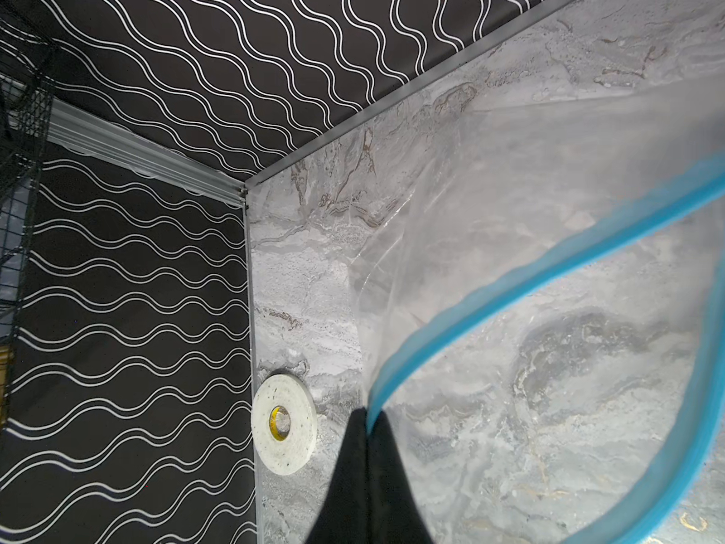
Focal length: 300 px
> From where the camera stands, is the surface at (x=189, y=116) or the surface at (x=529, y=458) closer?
the surface at (x=529, y=458)
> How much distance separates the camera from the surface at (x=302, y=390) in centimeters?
43.3cm
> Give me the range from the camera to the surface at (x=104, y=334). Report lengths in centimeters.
40.4cm
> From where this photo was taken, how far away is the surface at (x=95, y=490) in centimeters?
36.4cm
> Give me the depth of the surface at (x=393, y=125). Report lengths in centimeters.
41.4cm
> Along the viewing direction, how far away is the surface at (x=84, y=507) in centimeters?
35.4cm
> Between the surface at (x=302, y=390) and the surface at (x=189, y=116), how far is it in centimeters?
40.7cm
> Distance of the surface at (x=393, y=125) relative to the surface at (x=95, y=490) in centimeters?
54.3cm
